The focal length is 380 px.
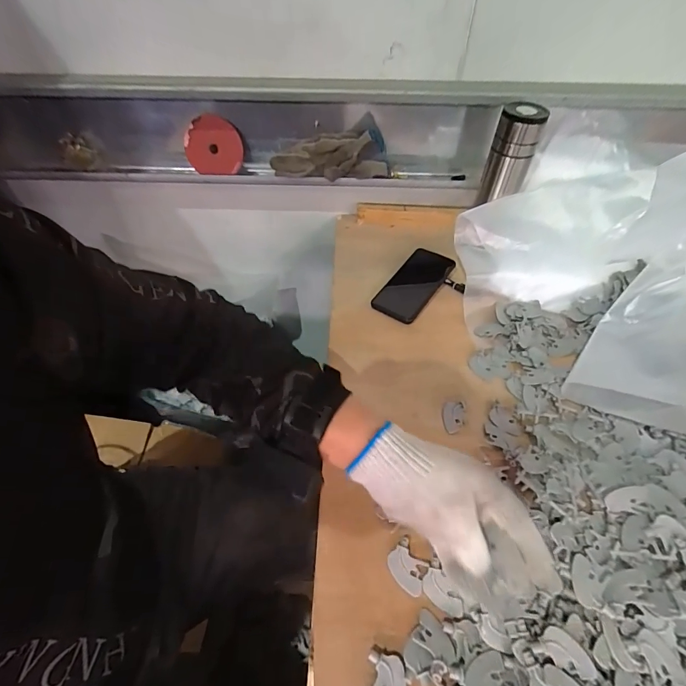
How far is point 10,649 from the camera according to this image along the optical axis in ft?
0.660

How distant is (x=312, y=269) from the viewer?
89.2 cm

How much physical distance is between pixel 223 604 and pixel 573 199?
31.94 inches

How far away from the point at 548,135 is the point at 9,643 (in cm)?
88.5

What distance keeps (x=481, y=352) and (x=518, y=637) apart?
1.092 feet

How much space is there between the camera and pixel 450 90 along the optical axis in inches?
23.24

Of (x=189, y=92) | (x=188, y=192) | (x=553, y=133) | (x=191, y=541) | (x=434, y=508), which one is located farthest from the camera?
(x=188, y=192)

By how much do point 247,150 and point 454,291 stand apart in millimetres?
470

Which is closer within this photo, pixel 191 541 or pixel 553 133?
pixel 191 541

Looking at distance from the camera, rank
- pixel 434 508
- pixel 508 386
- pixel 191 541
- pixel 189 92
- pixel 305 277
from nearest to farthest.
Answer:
pixel 434 508, pixel 191 541, pixel 508 386, pixel 189 92, pixel 305 277

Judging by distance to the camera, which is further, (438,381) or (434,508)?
(438,381)

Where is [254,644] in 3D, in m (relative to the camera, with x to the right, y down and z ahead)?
(-0.160, 0.545, 0.683)

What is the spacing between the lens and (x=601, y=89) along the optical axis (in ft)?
1.926

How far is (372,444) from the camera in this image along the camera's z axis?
12.22 inches

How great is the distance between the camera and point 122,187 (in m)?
0.737

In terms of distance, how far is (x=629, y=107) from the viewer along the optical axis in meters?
0.616

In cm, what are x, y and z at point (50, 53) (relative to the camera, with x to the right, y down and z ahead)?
(-45.2, -44.7, 58.4)

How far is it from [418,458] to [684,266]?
499mm

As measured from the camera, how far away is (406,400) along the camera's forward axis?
50.2 centimetres

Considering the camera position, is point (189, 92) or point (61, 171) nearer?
point (189, 92)

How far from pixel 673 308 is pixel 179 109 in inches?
32.05

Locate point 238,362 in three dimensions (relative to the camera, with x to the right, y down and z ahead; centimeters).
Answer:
(-9.0, 1.7, 32.6)

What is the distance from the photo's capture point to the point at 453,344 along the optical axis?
56.8cm
